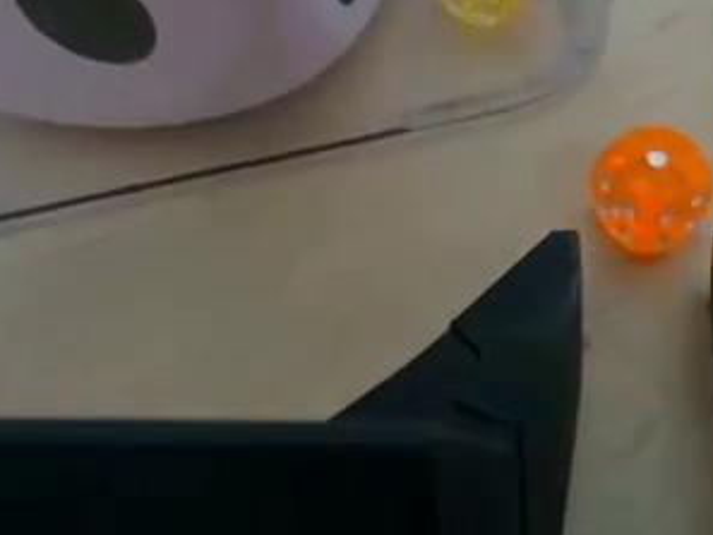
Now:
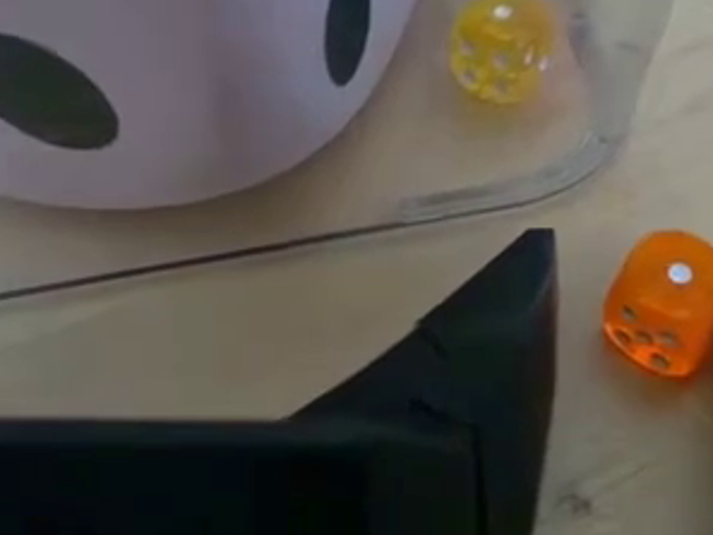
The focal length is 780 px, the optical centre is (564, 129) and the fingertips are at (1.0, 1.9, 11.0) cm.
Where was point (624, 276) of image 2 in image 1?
[606, 161]
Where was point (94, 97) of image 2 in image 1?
[137, 12]
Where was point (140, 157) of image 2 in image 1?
[177, 70]
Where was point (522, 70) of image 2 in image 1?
out of view
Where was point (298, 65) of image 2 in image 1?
out of view
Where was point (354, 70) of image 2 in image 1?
out of view
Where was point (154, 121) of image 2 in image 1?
[191, 34]
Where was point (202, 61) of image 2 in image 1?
out of view
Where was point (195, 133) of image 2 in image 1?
[225, 44]
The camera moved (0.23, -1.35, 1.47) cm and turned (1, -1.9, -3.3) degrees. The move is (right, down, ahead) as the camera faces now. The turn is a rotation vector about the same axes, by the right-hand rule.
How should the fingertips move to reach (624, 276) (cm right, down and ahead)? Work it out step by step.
Same point in image 1: (606, 161)
Lens distortion: small
Without the rotation = (606, 161) rotated by (-1, 1.9, 3.3) degrees = (630, 178)
Parallax in y = 178 - 276 = -98 px
Pixels from centre = 178 - 129 = 49 px
Depth = (focal length * move down - pixels from centre * move ahead) / parallax = (780 * (-1.35) - 49 * 1.47) / (-98) = (-1053 - 72.03) / (-98) = -1125.03 / (-98) = 11.5 cm
Right of the camera = (x - centre x) * depth / focal length = (624 - 564) * 11.5 / 780 = 0.9 cm
Down from the camera = (y - centre y) * depth / focal length = (276 - 129) * 11.5 / 780 = 2.2 cm
From the fingertips = (right, down, depth) - fingertips = (0.9, 2.2, 11.5) - (1.0, 1.9, 11.0) = (-0.1, 0.3, 0.5) cm
Between the fingers? yes
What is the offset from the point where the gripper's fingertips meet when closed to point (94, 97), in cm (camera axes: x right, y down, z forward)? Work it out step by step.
Same point in image 1: (137, 12)
Lens distortion: small
Without the rotation = (137, 12) rotated by (-1, 1.9, 3.3) degrees = (178, 5)
Parallax in y = 5 - 97 = -92 px
Pixels from centre = 5 - 129 = -124 px
Depth = (focal length * move down - pixels from centre * move ahead) / parallax = (780 * (-1.35) - (-124) * 1.47) / (-92) = (-1053 - (-182.28)) / (-92) = -870.72 / (-92) = 9.5 cm
Right of the camera = (x - centre x) * depth / focal length = (94 - 564) * 9.5 / 780 = -5.7 cm
Down from the camera = (y - centre y) * depth / focal length = (97 - 129) * 9.5 / 780 = -0.4 cm
From the fingertips = (right, down, depth) - fingertips = (-5.7, -0.4, 9.5) - (1.0, 1.9, 11.0) = (-6.7, -2.3, -1.5) cm
Between the fingers? no
